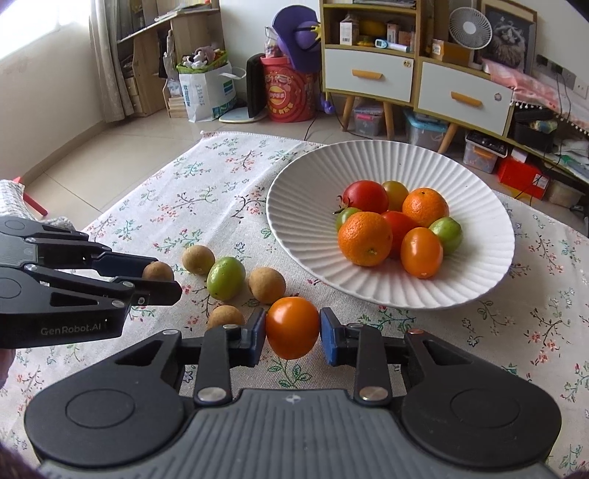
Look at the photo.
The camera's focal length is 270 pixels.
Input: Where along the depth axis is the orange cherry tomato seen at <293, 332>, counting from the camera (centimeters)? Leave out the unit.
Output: 12.7
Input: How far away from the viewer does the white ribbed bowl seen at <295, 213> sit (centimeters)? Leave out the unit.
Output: 21.3
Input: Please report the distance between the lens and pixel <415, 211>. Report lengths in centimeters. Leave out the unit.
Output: 19.9
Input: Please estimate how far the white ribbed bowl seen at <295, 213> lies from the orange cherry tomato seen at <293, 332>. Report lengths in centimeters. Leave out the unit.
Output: 11.0
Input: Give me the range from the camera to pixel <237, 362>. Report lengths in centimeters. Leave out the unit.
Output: 9.4
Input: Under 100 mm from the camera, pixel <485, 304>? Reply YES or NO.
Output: NO
